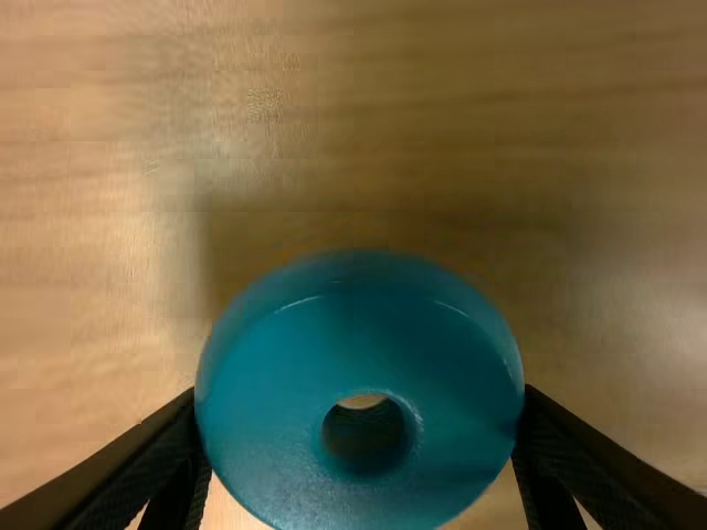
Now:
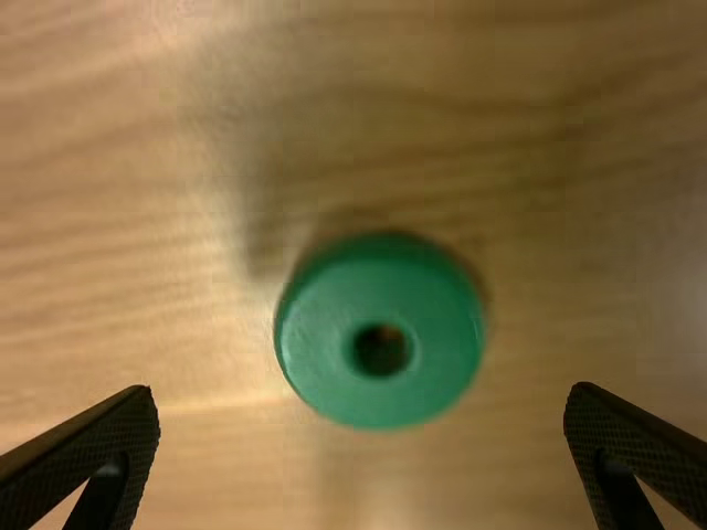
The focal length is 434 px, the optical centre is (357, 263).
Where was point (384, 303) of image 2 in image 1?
moved
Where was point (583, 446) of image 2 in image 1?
on the gripper
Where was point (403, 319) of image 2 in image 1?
moved
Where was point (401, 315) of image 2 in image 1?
moved
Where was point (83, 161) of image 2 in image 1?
out of view
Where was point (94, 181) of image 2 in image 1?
out of view
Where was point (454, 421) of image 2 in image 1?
out of view
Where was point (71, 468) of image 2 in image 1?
on the gripper
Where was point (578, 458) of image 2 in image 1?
on the gripper
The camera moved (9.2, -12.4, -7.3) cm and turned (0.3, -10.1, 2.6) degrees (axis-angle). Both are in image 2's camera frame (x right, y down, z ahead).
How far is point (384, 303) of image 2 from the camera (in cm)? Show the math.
Match in image 1: it moved, so can't triangulate
Depth ≈ 10.8 cm
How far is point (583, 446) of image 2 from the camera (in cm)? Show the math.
Match in image 1: it moves with the camera, so can't triangulate
Depth ≈ 7.6 cm
